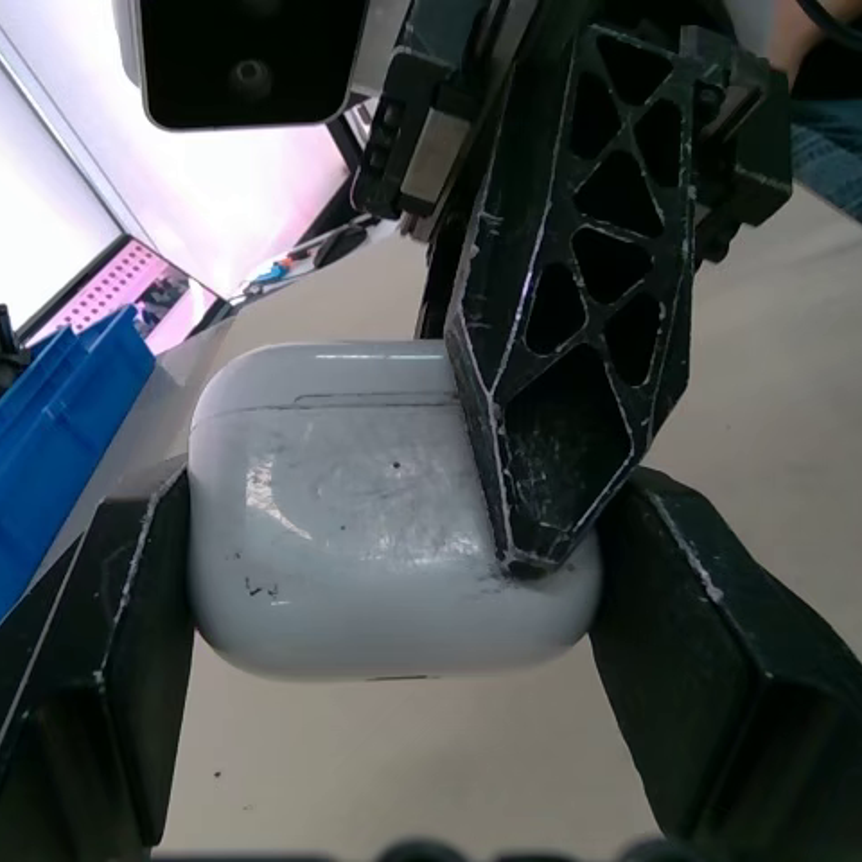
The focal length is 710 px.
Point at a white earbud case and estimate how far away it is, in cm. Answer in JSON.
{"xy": [347, 532], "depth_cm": 7.9}
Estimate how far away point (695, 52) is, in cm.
9.7
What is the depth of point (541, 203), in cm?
8.0
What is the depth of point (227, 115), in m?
0.135
